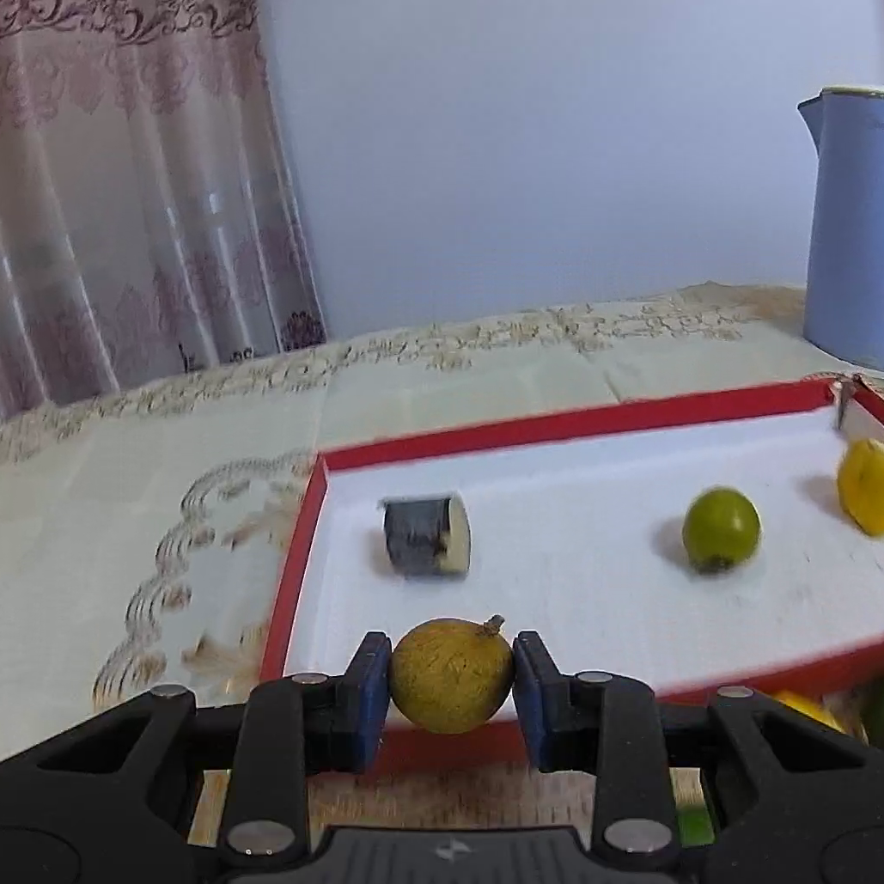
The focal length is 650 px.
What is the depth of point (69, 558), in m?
0.351
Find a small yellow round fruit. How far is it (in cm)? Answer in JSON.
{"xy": [454, 668], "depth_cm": 13.3}
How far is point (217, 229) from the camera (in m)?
1.105
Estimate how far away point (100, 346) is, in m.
0.863
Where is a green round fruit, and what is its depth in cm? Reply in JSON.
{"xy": [721, 533], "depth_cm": 25.3}
